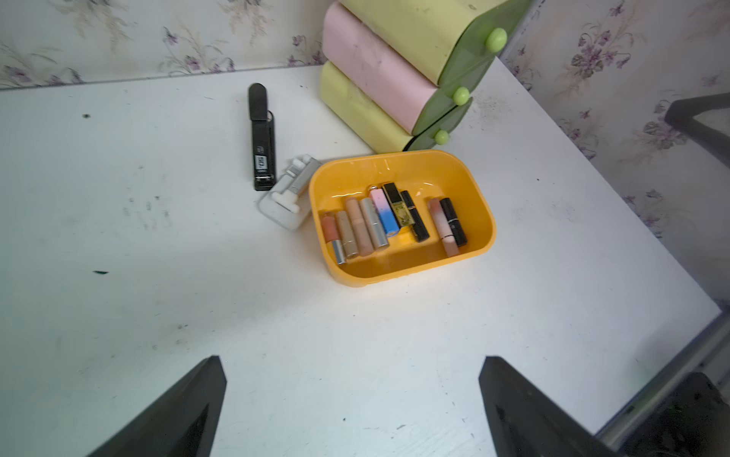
Relative to the end effector, the storage box at (399, 273) falls on the right.
Depth-wise, along the approach, the storage box at (399, 273) lies in front of the fingers by 6.9 inches.
